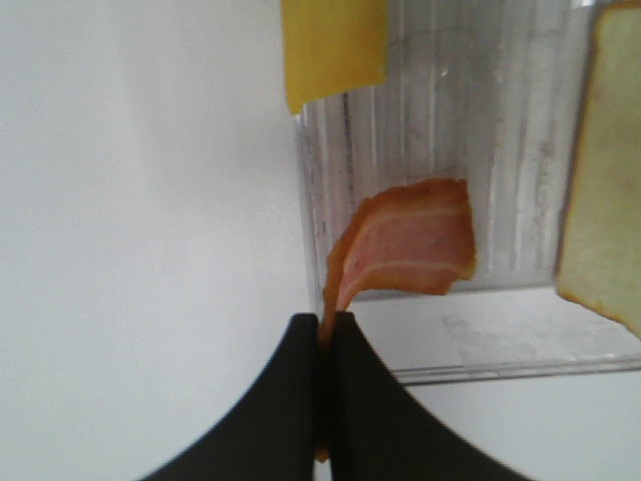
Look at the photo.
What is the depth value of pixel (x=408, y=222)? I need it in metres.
0.195 metres.
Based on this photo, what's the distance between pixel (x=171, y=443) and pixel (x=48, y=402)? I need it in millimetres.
61 millimetres.
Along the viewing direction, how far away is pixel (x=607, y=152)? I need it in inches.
6.7 inches.
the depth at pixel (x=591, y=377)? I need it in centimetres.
23.1 centimetres.
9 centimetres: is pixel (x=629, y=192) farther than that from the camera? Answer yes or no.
Yes.
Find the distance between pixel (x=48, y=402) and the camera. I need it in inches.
9.4 inches.
